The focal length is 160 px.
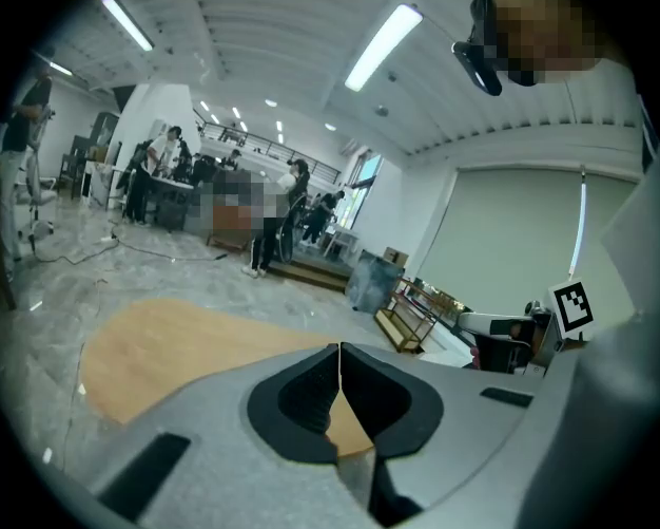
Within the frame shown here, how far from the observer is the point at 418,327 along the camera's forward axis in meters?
1.43

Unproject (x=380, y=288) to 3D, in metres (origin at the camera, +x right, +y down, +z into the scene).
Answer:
(0.670, 0.326, 2.061)

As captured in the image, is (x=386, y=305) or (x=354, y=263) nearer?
(x=386, y=305)

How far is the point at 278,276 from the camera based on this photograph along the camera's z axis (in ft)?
7.11

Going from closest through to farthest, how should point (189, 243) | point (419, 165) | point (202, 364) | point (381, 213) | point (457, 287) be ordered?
point (202, 364), point (457, 287), point (189, 243), point (419, 165), point (381, 213)

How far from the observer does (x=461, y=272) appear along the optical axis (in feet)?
5.20

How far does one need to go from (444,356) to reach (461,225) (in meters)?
1.63

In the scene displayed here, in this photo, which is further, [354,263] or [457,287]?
[354,263]

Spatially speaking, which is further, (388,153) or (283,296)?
(388,153)

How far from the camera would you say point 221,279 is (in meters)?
1.50

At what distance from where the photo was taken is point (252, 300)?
4.655 feet

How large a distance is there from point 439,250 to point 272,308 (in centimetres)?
220.4

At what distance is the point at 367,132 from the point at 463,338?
11.012 ft

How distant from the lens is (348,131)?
7.383ft

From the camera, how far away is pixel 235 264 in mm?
1934

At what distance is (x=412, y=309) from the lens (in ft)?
5.41

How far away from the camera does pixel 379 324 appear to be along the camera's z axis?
1932 mm

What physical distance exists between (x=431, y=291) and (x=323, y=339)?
73.72 inches

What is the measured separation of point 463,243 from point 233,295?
104.00 inches

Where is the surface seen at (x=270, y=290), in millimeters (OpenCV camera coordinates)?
(-670, 296, 1723)

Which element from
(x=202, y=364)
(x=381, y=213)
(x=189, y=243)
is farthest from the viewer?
(x=381, y=213)

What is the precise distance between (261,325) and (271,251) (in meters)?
1.46

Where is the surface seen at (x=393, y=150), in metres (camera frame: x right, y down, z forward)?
(1.175, -2.130, 2.476)
